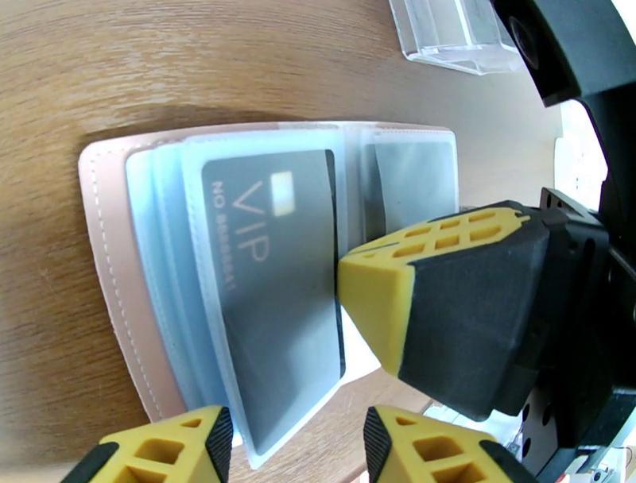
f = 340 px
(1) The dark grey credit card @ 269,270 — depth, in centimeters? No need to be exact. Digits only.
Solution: 9
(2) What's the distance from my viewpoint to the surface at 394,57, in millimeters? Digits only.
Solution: 124
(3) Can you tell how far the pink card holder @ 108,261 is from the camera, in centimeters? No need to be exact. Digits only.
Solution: 7
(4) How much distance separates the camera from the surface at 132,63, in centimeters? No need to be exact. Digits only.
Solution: 7
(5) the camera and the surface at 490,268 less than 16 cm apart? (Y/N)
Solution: Y
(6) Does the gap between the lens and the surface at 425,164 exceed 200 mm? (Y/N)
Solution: N
